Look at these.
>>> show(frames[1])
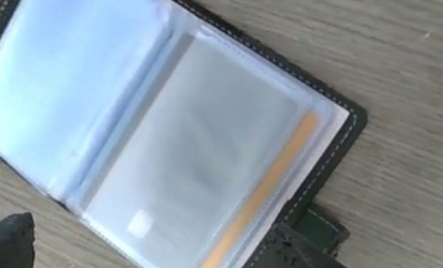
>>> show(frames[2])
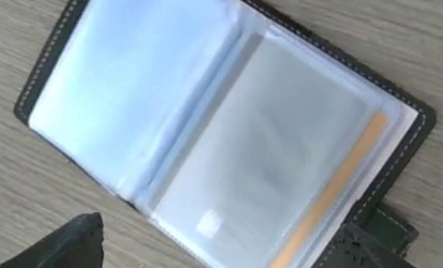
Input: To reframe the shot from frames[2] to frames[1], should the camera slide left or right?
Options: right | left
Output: right
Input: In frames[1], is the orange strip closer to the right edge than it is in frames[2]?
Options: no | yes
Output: no
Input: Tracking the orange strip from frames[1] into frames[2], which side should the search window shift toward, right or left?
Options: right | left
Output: right
